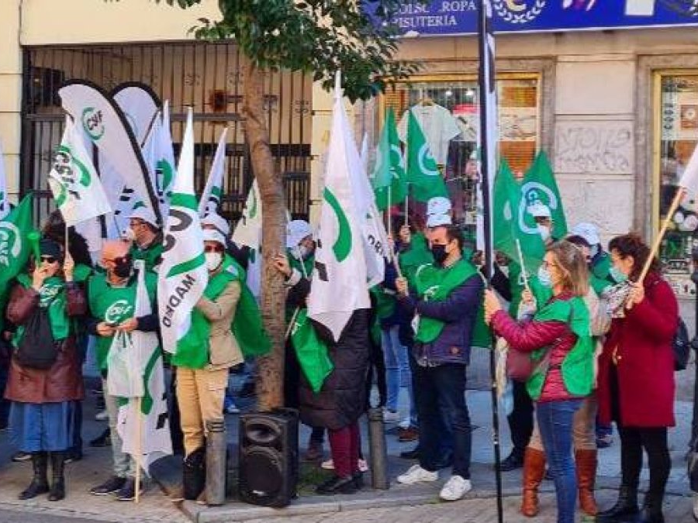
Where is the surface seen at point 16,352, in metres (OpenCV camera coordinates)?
(-2.15, 0.59, 8.60)

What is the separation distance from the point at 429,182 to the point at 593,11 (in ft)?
11.4

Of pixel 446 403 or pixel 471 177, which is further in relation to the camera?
pixel 471 177

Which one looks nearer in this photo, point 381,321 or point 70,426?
point 70,426

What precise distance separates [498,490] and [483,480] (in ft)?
5.42

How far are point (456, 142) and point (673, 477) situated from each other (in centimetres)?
553

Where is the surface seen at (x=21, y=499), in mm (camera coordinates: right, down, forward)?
(-2158, 1568, 8749)

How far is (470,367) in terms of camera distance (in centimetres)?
1330

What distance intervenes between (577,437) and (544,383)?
2.50 feet

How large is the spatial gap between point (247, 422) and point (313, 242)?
9.39ft

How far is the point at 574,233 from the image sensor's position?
370 inches

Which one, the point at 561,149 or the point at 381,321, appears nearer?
the point at 381,321

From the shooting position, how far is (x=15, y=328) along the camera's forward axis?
8.87m

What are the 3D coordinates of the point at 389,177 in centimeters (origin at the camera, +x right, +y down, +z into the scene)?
(33, -67, 1076)

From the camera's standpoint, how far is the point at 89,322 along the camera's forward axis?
29.1 feet

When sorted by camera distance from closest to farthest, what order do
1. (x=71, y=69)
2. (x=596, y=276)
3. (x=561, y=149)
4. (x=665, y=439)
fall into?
1. (x=665, y=439)
2. (x=596, y=276)
3. (x=561, y=149)
4. (x=71, y=69)

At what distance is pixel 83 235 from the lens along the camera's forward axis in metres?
10.3

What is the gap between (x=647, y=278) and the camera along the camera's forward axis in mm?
7702

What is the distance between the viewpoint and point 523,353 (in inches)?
298

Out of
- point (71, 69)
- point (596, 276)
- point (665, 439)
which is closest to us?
point (665, 439)

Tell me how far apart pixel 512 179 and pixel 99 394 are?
4.54 m

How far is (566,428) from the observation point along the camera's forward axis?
7.53m

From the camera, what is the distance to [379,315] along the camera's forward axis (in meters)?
9.42
